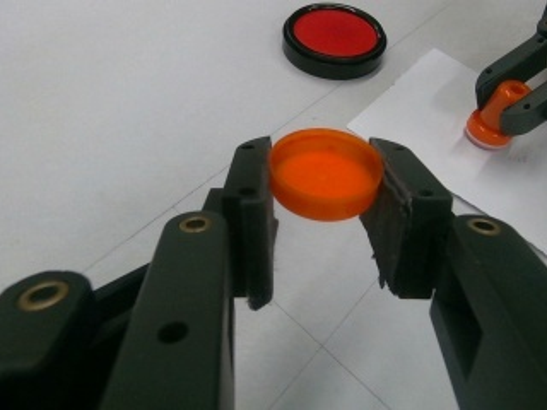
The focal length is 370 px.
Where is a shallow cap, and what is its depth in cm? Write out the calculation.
Position in the image: (335, 38)
Edges: (284, 41), (385, 41)
Apparent span = 385 - 284 = 101 px
Actual span ≈ 6.6 cm
Depth = focal length · actual span / apparent span = 370 · 6.6 / 101 = 24.2 cm
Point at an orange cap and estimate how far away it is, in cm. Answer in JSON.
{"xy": [484, 132], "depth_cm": 20.5}
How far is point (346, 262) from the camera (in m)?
0.17
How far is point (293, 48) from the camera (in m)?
0.23
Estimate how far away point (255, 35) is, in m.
0.26
